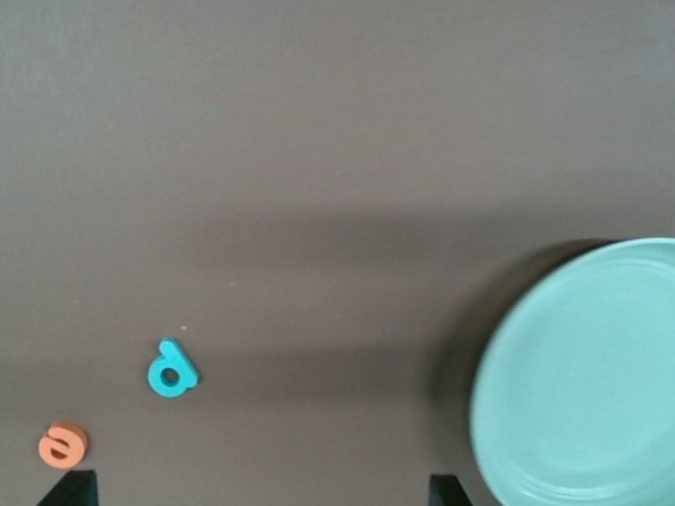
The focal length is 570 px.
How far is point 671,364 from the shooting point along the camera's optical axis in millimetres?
370

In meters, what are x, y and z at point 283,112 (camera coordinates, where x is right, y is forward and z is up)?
(-0.029, 0.307, 0.075)

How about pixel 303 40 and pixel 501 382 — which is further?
pixel 501 382

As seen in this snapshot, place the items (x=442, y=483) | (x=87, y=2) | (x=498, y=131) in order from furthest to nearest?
(x=498, y=131), (x=87, y=2), (x=442, y=483)

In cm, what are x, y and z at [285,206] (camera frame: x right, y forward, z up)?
(-2.9, 31.6, 2.6)

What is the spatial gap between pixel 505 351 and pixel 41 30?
307mm

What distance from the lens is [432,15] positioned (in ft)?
1.016

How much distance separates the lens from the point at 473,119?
324 millimetres

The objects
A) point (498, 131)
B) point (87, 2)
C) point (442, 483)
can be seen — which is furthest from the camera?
point (498, 131)

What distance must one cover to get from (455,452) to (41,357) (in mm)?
259

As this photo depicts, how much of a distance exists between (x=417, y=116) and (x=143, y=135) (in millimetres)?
148

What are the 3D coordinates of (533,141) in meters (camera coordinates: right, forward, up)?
(0.111, 0.332, 0.063)

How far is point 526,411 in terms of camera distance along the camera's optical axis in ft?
1.176

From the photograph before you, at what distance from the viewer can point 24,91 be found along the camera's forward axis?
0.284 metres

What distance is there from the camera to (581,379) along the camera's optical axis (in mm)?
362

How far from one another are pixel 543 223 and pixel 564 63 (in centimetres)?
8.9

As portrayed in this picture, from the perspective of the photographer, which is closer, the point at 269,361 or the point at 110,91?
the point at 110,91

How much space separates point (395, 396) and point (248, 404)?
9.0 centimetres

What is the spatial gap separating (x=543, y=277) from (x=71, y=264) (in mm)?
274

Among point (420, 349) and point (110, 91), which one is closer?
point (110, 91)

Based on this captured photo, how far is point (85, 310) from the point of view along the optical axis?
0.309 metres

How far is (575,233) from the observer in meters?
0.347

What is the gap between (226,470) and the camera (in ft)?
1.121
